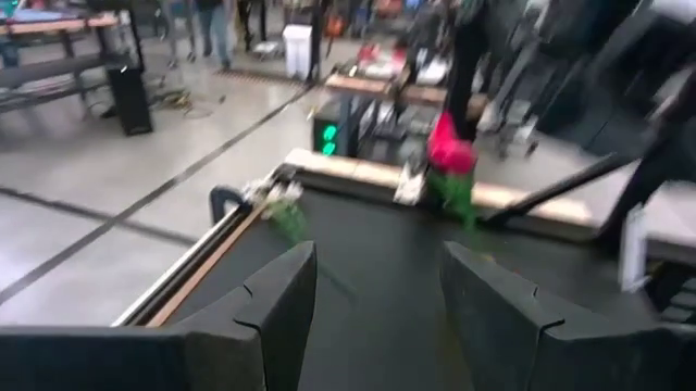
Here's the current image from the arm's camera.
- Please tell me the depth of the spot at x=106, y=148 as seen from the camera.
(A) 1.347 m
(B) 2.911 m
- B
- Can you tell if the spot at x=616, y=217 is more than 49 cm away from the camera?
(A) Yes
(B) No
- A
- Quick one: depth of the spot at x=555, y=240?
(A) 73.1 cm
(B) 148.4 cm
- A
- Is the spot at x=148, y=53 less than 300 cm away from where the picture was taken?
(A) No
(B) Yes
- A
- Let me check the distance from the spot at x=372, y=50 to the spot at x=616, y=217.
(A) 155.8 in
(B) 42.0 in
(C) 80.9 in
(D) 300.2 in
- C
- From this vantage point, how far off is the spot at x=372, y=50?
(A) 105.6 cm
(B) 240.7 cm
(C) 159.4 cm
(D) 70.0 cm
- B
